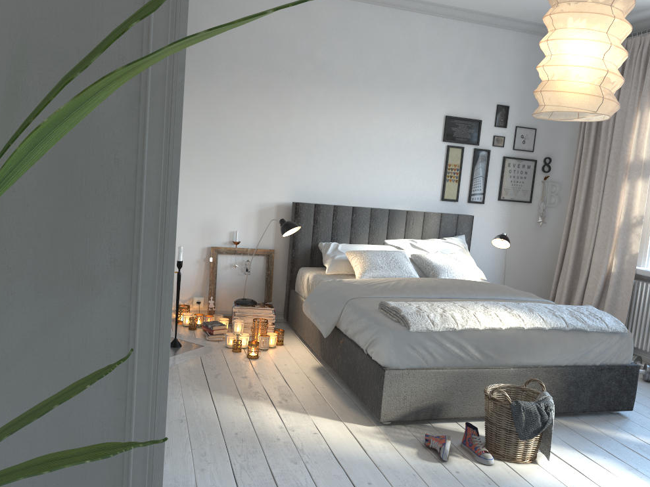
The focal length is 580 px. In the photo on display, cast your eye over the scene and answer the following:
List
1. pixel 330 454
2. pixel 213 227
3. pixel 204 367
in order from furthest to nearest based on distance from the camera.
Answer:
pixel 213 227 > pixel 204 367 > pixel 330 454

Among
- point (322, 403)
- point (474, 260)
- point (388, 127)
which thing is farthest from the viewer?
point (474, 260)

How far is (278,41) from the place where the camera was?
4.75 m

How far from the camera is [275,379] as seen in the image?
3.60 metres

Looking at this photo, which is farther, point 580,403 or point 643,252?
point 643,252

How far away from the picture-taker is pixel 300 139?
4903mm

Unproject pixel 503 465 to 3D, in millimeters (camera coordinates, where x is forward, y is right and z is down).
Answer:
(2703, 832, 1037)

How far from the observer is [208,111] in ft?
15.3

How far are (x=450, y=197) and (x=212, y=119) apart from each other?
7.35ft

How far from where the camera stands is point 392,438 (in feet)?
9.45

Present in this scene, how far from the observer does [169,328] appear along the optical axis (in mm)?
1072

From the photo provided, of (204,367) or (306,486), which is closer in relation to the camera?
(306,486)

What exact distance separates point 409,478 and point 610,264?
10.9 ft

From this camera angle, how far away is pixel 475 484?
8.19ft

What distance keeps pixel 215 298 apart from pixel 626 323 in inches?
136

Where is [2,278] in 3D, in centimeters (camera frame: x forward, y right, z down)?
(99, -55, 6)

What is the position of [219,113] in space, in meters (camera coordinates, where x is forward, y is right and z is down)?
(4.69, -0.84, -1.04)

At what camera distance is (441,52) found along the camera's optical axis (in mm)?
5174

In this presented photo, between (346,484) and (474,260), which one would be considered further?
(474,260)

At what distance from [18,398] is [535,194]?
17.6 feet

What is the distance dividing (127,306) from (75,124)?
48 centimetres

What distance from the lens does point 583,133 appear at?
5337 millimetres

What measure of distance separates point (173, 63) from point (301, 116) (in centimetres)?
394
